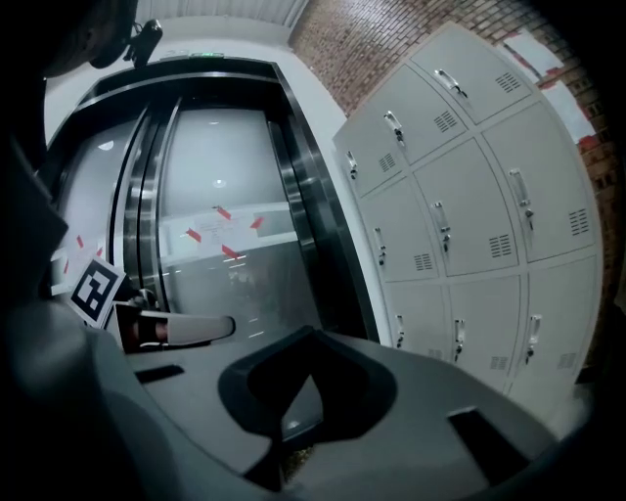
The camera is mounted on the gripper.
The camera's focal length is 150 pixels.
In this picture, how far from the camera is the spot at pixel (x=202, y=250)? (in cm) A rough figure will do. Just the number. 59
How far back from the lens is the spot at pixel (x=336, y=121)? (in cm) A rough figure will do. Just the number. 97
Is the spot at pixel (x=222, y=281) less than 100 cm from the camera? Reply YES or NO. YES
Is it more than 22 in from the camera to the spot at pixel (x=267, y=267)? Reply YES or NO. YES
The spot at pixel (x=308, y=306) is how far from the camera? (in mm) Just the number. 753
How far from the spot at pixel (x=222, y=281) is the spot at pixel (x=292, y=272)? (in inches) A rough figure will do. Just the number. 14
